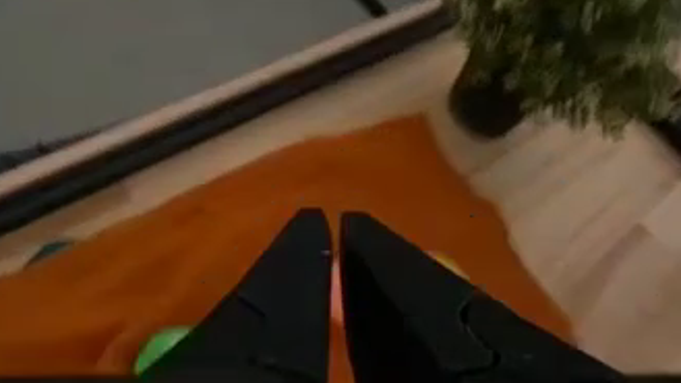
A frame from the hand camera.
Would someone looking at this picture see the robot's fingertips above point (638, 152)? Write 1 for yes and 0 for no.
0
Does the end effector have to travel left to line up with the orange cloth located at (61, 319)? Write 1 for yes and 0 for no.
1
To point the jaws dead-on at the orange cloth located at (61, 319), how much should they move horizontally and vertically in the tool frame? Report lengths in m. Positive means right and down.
-0.139, 0.186
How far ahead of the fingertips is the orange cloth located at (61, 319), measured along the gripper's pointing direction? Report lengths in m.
0.241
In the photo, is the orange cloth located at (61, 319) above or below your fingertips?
below
